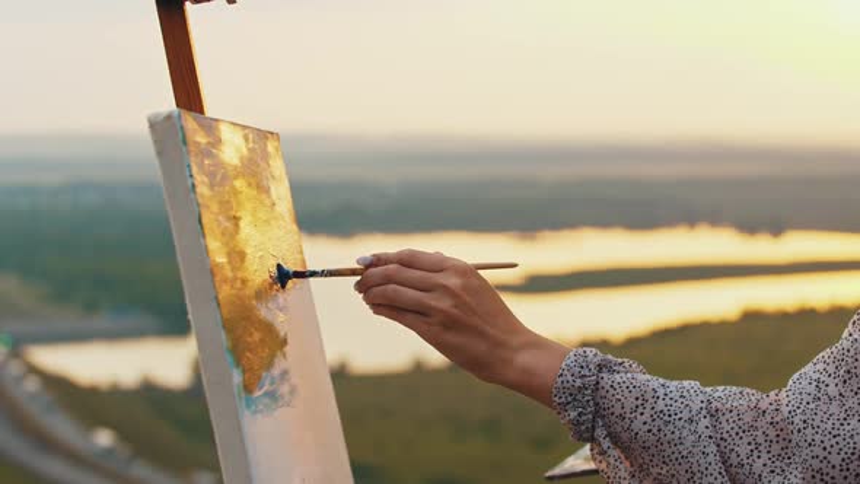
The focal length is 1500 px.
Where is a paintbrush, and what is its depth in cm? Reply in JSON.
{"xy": [352, 271], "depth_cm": 116.5}
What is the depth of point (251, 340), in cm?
116.6
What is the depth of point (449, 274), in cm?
111.9
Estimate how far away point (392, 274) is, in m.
1.13
